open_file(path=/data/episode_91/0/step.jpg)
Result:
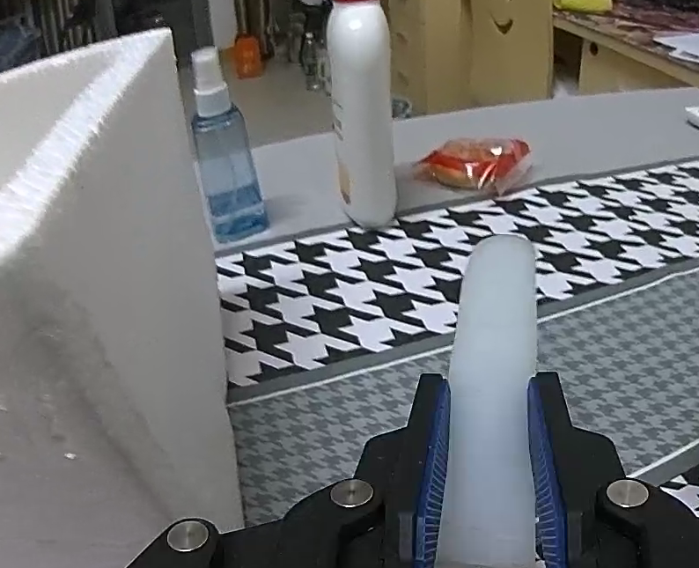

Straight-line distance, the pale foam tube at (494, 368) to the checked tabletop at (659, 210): 30.1cm.
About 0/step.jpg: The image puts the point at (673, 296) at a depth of 27.7cm.
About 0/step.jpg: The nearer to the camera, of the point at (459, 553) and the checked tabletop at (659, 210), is the point at (459, 553).
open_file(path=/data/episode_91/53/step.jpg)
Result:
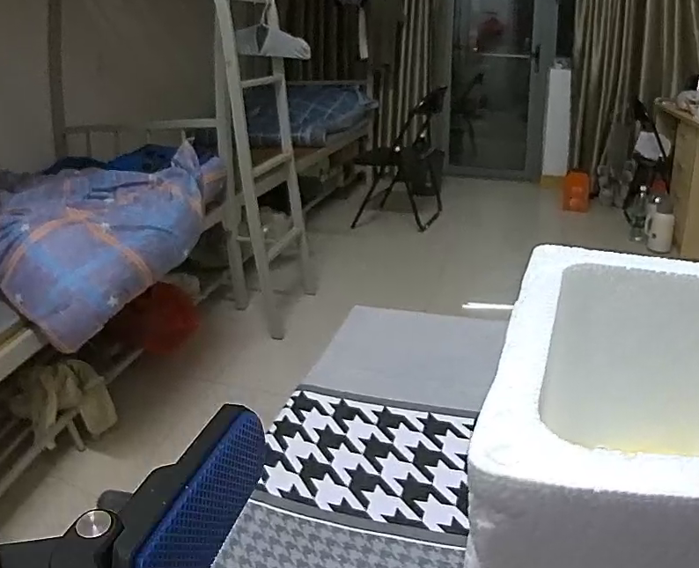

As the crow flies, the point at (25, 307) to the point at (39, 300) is 6.3cm.
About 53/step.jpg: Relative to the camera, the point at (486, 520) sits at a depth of 14.9cm.
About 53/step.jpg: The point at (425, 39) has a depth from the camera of 350.0cm.
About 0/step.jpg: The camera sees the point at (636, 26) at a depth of 83.5cm.
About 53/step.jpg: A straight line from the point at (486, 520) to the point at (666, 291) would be 17.3cm long.
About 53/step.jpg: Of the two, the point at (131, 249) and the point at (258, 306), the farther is the point at (258, 306).
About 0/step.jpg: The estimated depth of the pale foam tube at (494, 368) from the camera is 12.8cm.
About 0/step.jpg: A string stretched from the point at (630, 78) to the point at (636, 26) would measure 14.2cm.
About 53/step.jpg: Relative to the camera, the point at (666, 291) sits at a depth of 24.8cm.
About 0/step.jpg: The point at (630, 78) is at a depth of 80.1cm.
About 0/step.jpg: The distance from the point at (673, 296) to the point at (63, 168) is 30.7cm.
